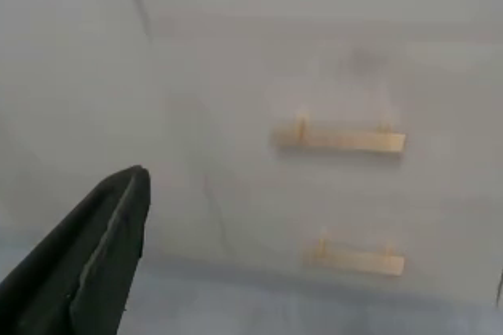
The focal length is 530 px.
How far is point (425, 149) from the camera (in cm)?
54.7
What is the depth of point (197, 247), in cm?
81.1
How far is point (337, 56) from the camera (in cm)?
49.2
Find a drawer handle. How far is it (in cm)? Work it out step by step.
Pixel: (356, 260)
Endpoints: (310, 251), (404, 263)
Size in pixels = sqrt((404 - 310)^2 + (263 - 251)^2) = 95 px
Actual size ≈ 12.9 cm
Distance = focal length * actual size / size in pixels = 530 * 12.9 / 95 = 72.0 cm
